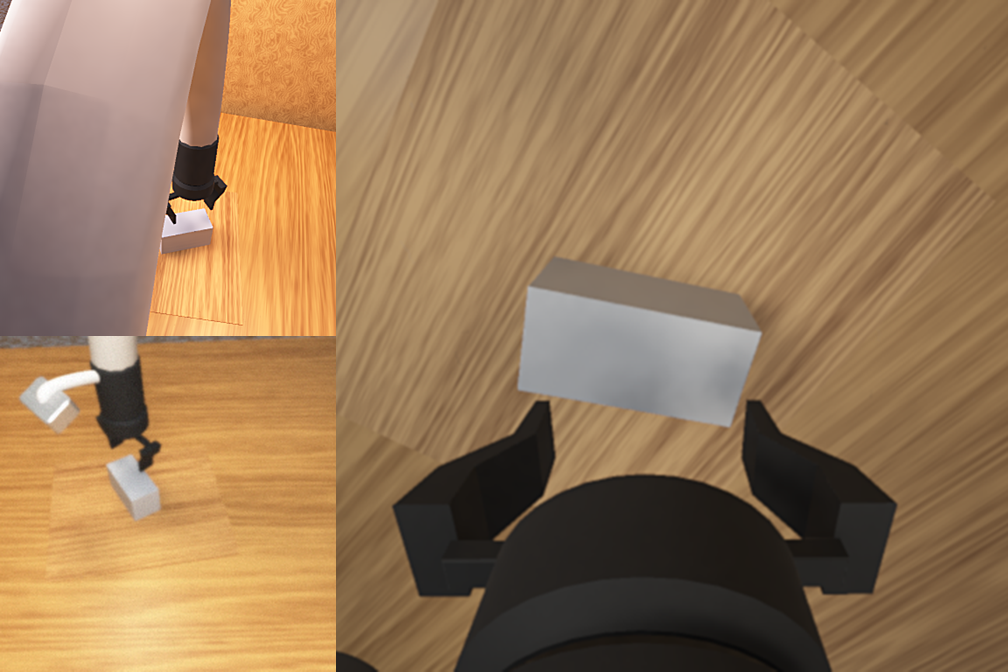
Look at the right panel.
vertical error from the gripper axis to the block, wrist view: up by 0.02 metres
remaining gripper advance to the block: 0.03 metres
